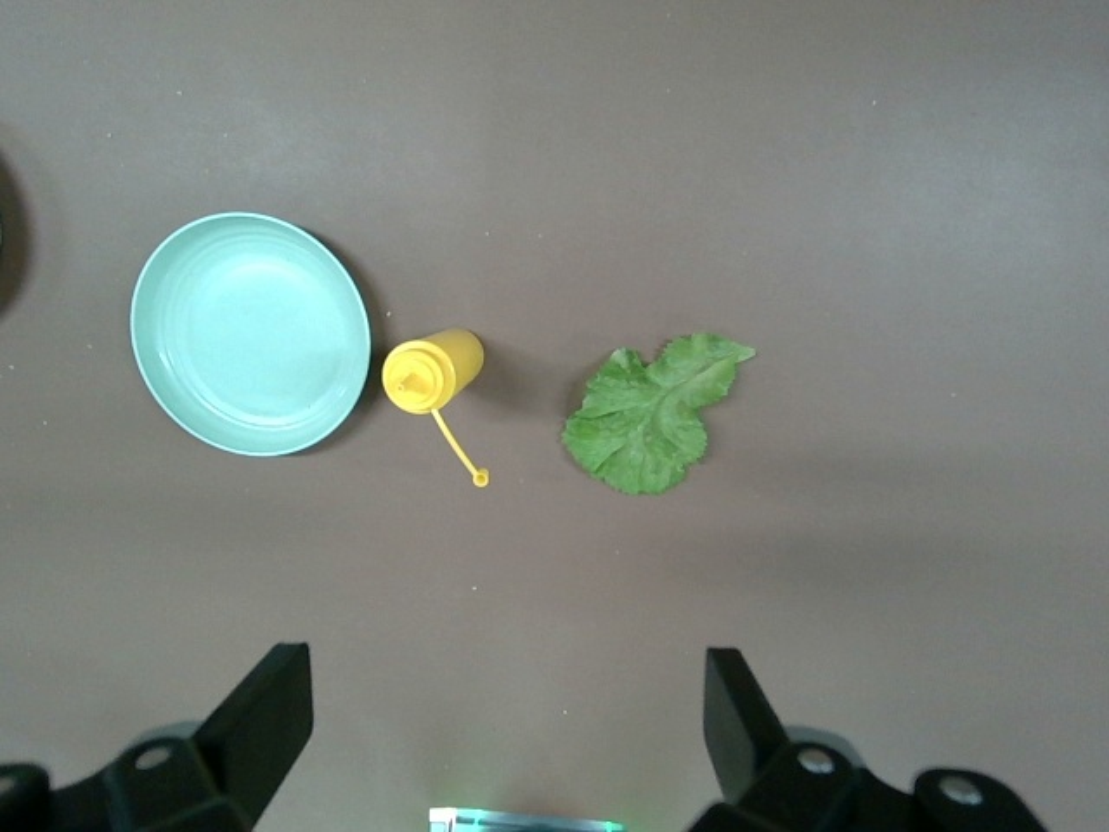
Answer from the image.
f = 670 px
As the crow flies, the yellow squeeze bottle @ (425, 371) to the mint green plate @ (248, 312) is 23.6 cm.
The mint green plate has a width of 19.6 cm.
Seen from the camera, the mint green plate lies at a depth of 55.9 cm.
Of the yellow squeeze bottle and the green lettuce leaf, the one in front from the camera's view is the yellow squeeze bottle.
